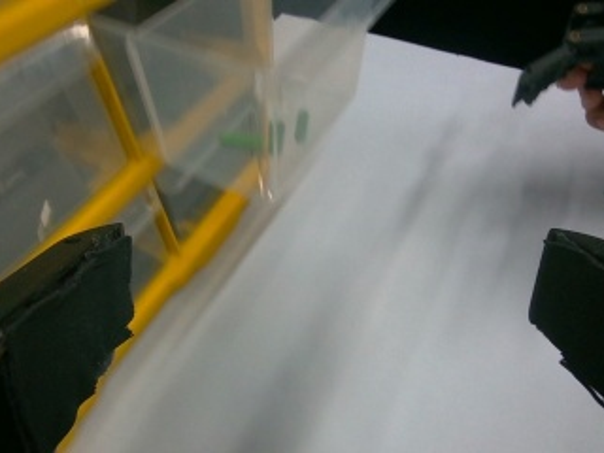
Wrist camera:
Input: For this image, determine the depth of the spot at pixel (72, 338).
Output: 0.068 metres.
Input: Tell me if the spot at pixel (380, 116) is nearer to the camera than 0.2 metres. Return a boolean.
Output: False
